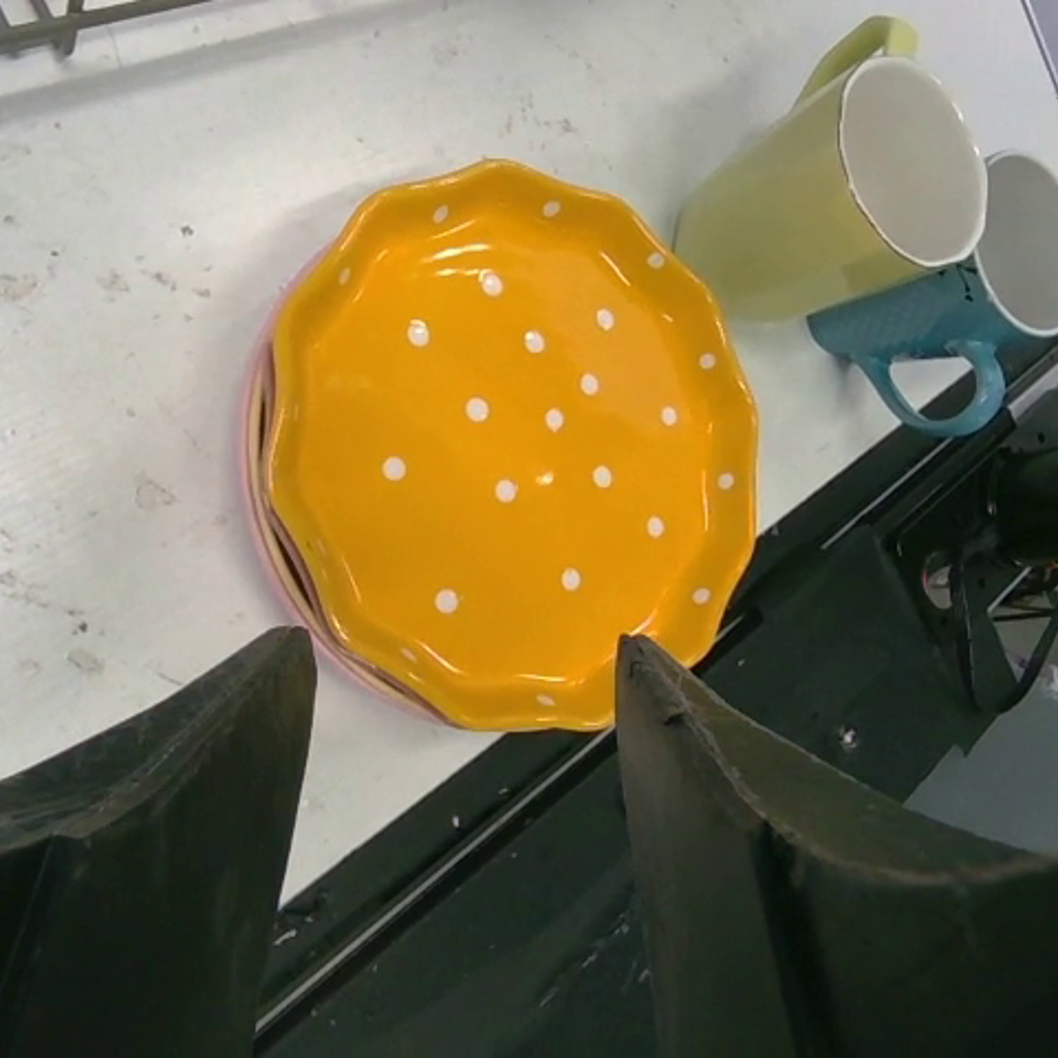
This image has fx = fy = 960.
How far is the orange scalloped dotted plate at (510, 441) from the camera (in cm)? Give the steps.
True size ≈ 19.2 cm
Edge pixels: (511, 164), (511, 728)
Apparent size = 728 − 164 = 564 px
Distance from the camera = focal length × true size / apparent size = 960 × 19.2 / 564 = 32.7 cm
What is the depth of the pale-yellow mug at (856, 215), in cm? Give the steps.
True size ≈ 7.8 cm
Edge pixels: (780, 122), (907, 278)
Apparent size = √((907 − 780)² + (278 − 122)²) = 201 px
Distance from the camera = focal length × true size / apparent size = 960 × 7.8 / 201 = 37.3 cm
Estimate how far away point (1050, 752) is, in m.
0.550
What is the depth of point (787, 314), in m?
0.425
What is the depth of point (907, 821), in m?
0.077
